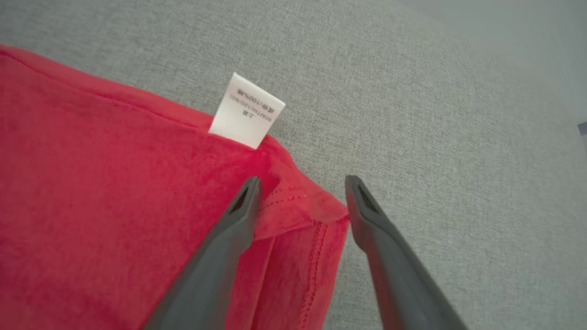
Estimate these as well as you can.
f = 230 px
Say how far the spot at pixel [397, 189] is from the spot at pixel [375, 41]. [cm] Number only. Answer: 11.7
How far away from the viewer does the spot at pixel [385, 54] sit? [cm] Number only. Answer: 17.5
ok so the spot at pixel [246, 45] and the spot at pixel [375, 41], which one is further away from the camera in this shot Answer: spot at pixel [375, 41]
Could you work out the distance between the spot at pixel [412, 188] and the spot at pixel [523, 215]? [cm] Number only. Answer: 11.1
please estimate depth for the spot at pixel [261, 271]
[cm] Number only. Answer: 10.9
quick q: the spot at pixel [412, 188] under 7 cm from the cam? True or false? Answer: False.
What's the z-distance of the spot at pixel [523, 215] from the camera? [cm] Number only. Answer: 17.2
